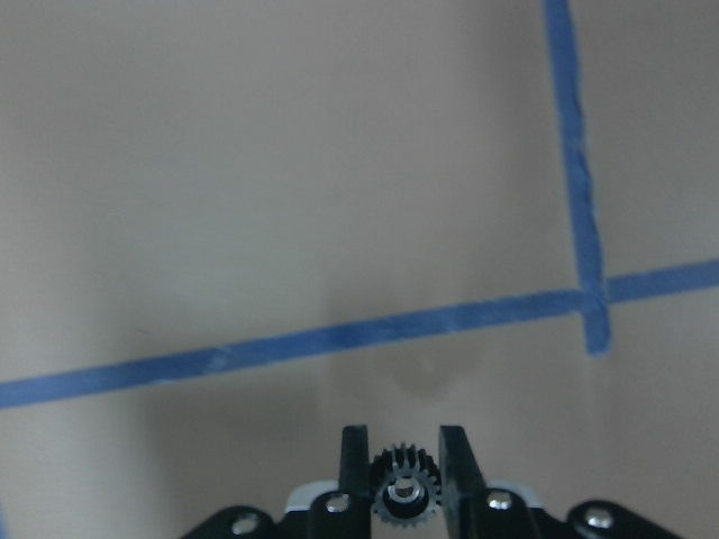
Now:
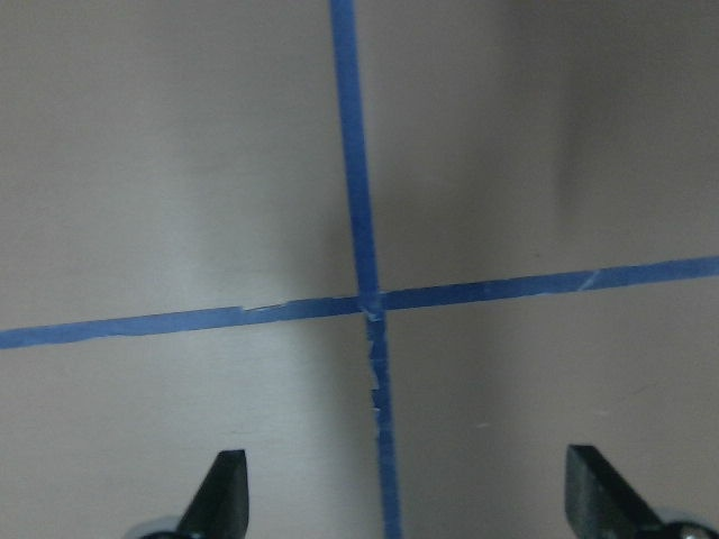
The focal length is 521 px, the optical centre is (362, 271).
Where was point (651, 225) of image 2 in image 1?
[280, 285]
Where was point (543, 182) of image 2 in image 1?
[132, 239]
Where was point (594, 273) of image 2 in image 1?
[224, 351]
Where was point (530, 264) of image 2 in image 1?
[138, 344]
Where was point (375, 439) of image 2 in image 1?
out of view
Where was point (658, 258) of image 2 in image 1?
[300, 327]
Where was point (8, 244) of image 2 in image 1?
out of view
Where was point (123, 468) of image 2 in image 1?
out of view
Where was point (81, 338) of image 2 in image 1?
out of view
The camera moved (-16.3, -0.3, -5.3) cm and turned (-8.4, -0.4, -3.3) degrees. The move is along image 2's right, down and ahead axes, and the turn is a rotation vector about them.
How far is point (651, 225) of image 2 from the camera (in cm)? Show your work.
Same point in image 1: (280, 285)
Lens distortion: small
With the camera's turn undone = (280, 285) rotated by (8.4, 0.4, 3.3) degrees = (285, 204)
Shift in x = 285 - 651 = -366 px
Pixels from centre = 285 - 362 = -77 px
Depth = (focal length * move right - pixels from centre * move ahead) / shift = (521 * (-16.3) - (-77) * (-5.3)) / (-366) = (-8492.3 - 408.1) / (-366) = -8900.4 / (-366) = 24.3 cm
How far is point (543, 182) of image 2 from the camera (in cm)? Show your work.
Same point in image 1: (132, 239)
Lens distortion: small
With the camera's turn undone = (132, 239) rotated by (8.4, 0.4, 3.3) degrees = (136, 148)
Shift in x = 136 - 543 = -407 px
Pixels from centre = 136 - 362 = -226 px
Depth = (focal length * move right - pixels from centre * move ahead) / shift = (521 * (-16.3) - (-226) * (-5.3)) / (-407) = (-8492.3 - 1197.8) / (-407) = -9690.1 / (-407) = 23.8 cm
